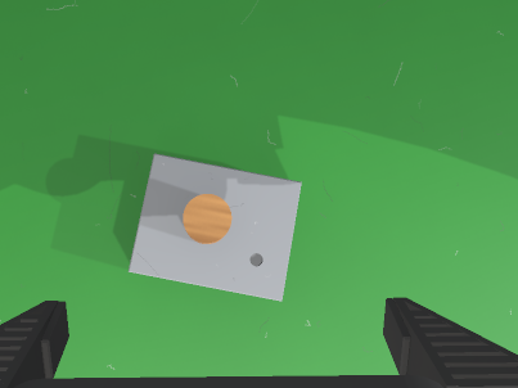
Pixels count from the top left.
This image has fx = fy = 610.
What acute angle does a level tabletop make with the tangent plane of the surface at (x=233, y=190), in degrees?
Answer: 0°
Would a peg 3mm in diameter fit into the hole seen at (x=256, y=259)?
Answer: yes
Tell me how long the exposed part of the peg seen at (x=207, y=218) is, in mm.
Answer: 16mm
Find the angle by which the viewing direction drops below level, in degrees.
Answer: 81°
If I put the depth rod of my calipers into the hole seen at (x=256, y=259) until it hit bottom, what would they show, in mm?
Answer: 5mm
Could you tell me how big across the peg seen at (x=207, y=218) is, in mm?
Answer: 19mm
